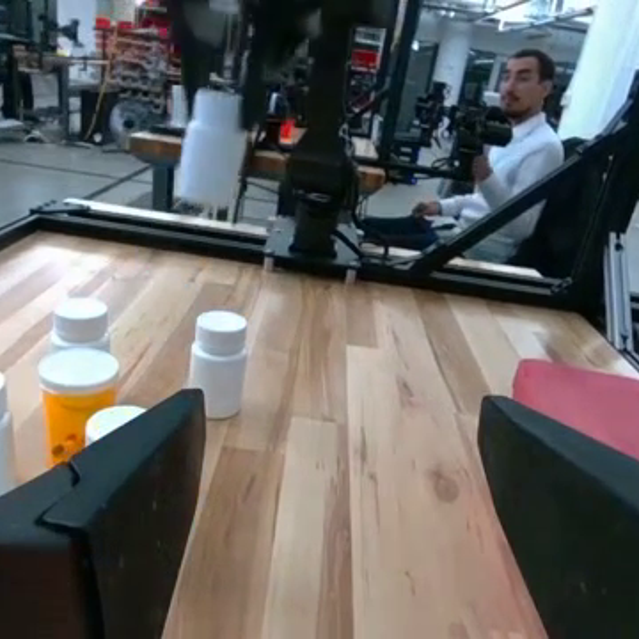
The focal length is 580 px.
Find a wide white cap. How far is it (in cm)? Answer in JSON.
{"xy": [78, 371], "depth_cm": 33.1}
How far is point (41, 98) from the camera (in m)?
4.582
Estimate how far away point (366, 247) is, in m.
0.795
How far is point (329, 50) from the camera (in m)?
0.625
